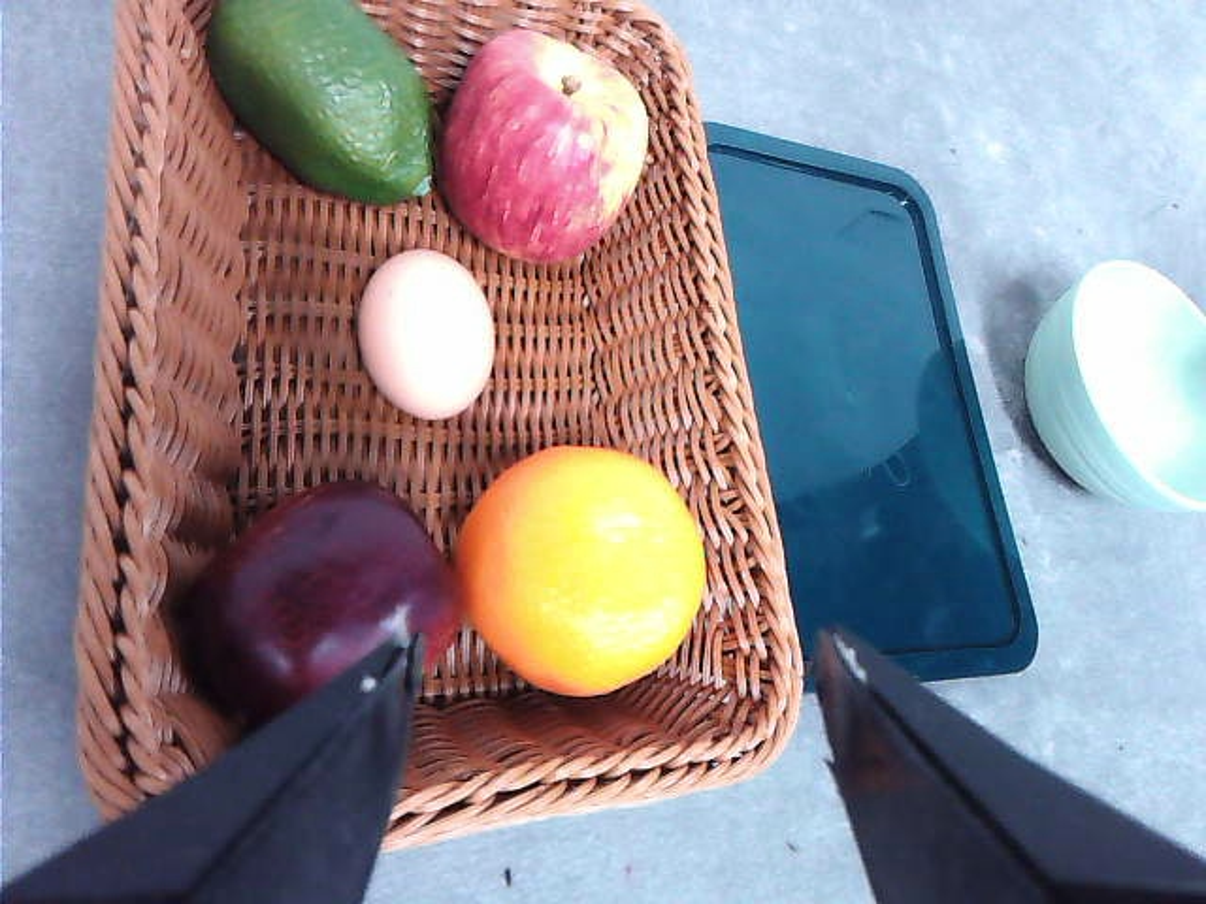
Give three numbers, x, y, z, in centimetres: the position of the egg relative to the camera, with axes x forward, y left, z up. (27.0, 6.4, 3.9)
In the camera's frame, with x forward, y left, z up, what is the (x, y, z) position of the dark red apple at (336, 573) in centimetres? (21.3, 7.2, -3.0)
